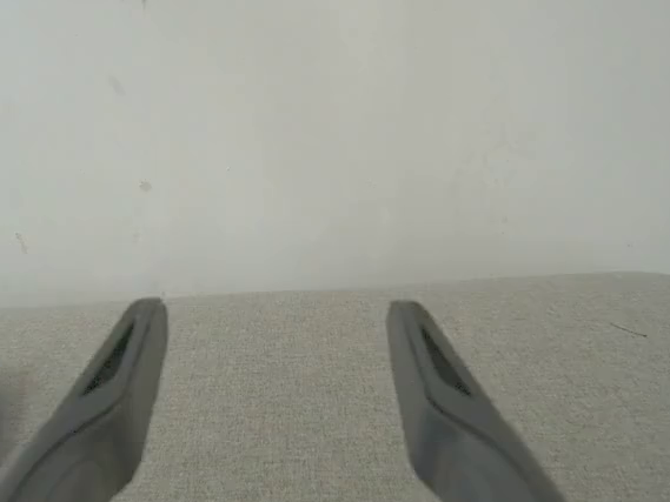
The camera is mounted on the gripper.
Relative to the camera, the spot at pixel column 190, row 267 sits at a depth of 53.2 centimetres.
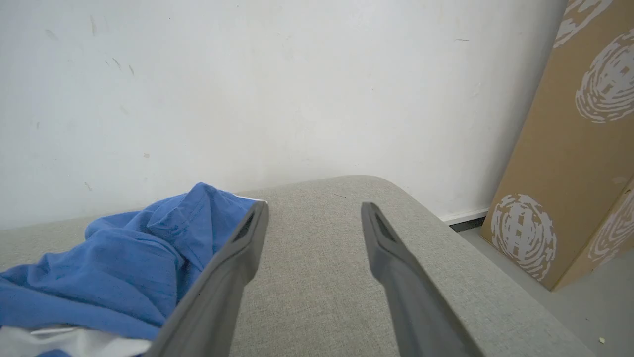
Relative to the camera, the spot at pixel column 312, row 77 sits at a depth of 47.6 centimetres.
